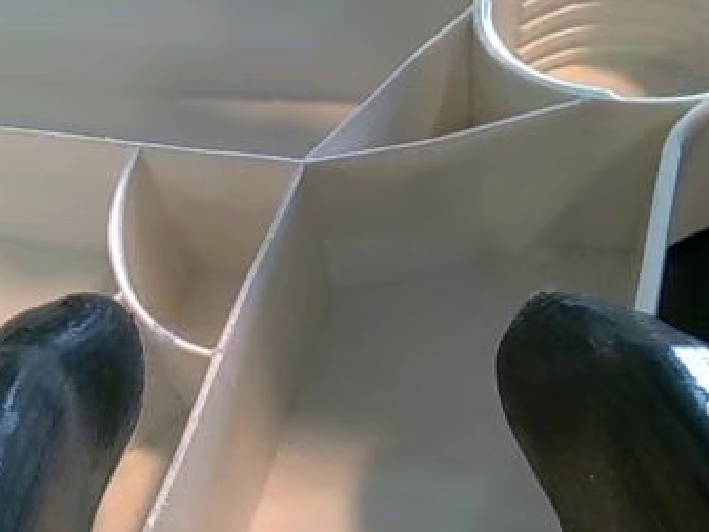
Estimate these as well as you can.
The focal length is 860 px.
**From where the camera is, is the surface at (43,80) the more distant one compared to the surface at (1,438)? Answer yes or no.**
Yes

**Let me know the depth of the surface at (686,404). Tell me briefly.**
7.0 centimetres or so.

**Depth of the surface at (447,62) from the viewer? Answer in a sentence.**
It's 15.7 centimetres away.

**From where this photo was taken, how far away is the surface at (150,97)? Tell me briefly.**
18.1 centimetres from the camera.

